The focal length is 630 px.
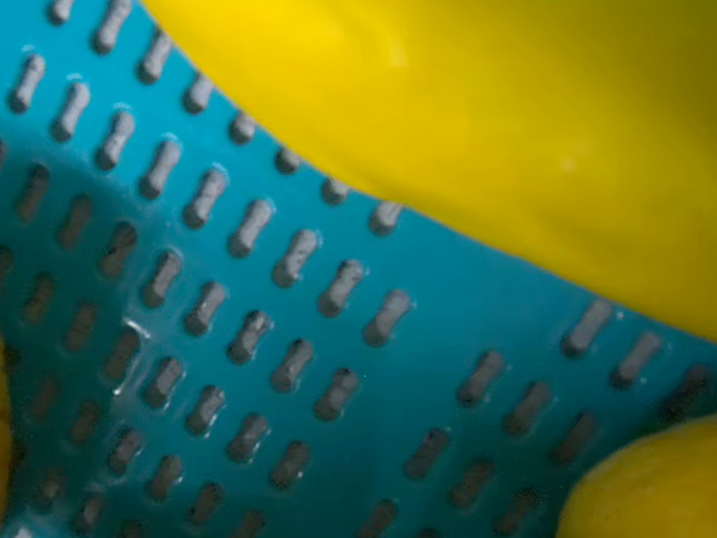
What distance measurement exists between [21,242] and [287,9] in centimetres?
6.6

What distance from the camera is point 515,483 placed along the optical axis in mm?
113

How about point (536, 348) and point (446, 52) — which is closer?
point (446, 52)

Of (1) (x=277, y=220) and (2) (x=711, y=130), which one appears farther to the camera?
(1) (x=277, y=220)

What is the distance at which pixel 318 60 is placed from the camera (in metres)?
0.06

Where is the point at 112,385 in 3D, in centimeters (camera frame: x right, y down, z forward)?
(-4.3, 2.0, 10.5)

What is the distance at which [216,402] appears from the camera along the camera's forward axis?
0.11 metres

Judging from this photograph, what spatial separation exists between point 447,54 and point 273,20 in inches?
0.65

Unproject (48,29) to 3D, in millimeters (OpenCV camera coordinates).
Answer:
(-50, -37, 96)

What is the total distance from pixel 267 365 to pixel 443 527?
4.0 centimetres

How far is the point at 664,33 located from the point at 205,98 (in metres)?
0.06

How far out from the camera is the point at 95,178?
0.328 feet

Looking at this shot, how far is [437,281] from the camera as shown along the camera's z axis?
0.11m

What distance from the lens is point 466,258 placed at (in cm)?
10.7

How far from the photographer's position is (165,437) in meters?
0.11

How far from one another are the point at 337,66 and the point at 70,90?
0.189 feet

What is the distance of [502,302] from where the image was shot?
10.9 centimetres

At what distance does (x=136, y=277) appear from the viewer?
10.3cm

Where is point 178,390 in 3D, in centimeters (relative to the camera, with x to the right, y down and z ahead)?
(-3.2, 2.0, 10.6)
